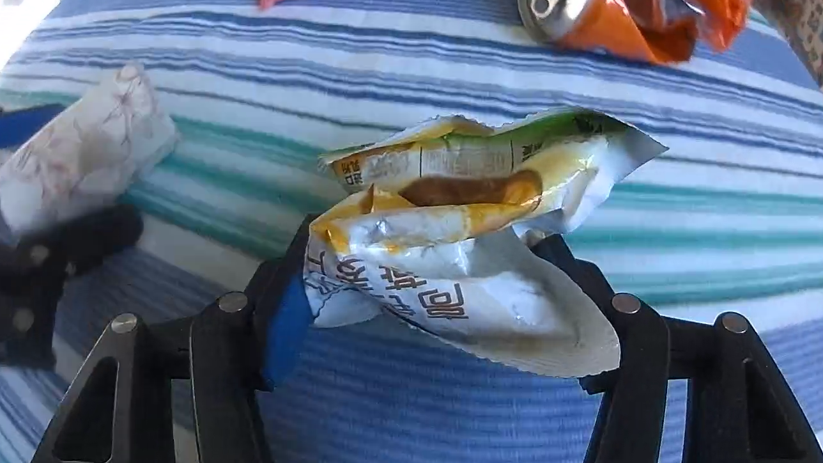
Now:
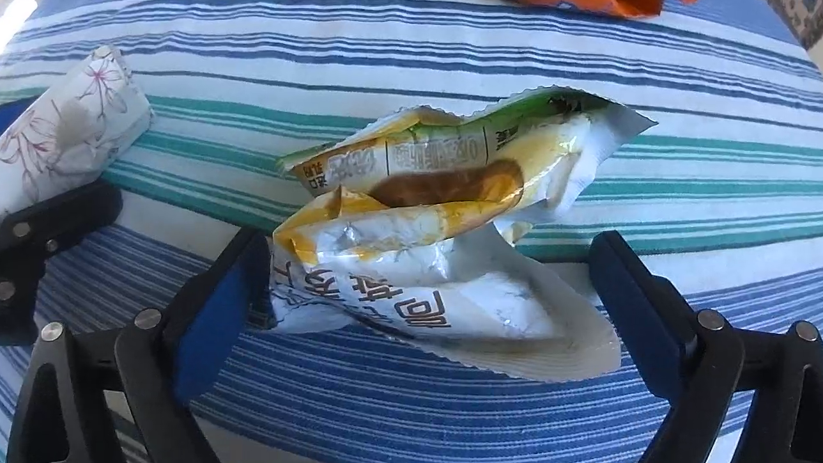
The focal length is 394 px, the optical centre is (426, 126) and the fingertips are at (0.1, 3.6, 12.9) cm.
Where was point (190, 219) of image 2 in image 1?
[215, 249]
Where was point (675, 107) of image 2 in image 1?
[699, 157]
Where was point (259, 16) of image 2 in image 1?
[290, 42]
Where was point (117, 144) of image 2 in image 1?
[140, 167]
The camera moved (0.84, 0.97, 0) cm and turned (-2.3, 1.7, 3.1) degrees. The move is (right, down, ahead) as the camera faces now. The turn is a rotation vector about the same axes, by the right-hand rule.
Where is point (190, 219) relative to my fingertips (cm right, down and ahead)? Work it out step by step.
Match in image 1: (215, 249)
Lens distortion: too large to triangulate
Depth ~ 11.4 cm
Right of the camera ~ -8.1 cm
Down from the camera ~ 3.2 cm
Offset = (right, down, depth) - fingertips = (-8.1, 3.2, 11.4) - (0.1, 3.6, 12.9) = (-8.2, -0.4, -1.5) cm
If I closed now, would that point be between the fingertips? no
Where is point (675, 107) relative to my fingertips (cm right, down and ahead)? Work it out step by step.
Match in image 1: (699, 157)
Lens distortion: too large to triangulate
Depth ~ 14.0 cm
Right of the camera ~ 10.3 cm
Down from the camera ~ -0.8 cm
Offset = (right, down, depth) - fingertips = (10.3, -0.8, 14.0) - (0.1, 3.6, 12.9) = (10.2, -4.4, 1.1) cm
If I closed now, would that point be between the fingertips? no
